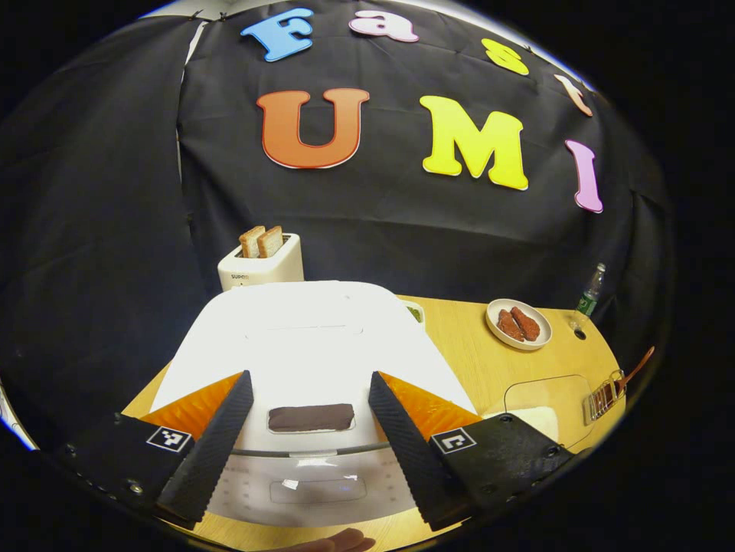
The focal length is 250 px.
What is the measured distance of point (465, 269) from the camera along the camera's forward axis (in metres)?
0.710

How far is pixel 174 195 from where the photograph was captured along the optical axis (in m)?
0.505

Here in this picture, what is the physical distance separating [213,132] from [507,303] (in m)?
0.998

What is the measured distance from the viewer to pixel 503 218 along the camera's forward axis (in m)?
0.636

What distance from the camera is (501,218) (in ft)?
2.092

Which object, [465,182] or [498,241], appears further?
[498,241]

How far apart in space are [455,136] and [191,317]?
1.033 m

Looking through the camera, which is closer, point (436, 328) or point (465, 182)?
point (436, 328)

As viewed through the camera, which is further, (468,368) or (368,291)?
(468,368)

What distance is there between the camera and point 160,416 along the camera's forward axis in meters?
0.063

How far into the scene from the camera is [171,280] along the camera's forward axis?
0.555 m

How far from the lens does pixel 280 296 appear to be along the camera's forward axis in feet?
0.889

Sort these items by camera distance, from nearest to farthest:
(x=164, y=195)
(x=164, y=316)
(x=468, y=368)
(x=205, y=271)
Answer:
(x=468, y=368)
(x=164, y=195)
(x=164, y=316)
(x=205, y=271)

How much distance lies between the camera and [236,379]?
0.127 metres

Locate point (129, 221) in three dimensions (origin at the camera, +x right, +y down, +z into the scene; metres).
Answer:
(-0.606, -0.172, 0.389)

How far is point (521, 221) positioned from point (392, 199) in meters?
0.419

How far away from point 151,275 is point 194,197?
0.298 meters

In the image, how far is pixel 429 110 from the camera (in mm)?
513

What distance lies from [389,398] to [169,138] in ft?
2.738

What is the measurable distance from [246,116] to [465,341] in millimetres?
861

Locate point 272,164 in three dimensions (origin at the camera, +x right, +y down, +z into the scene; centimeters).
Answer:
(-24.6, -35.2, 56.7)

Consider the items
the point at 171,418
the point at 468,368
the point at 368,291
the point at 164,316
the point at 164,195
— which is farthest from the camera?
the point at 164,316

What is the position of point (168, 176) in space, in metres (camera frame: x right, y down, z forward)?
(-0.547, -0.335, 0.465)
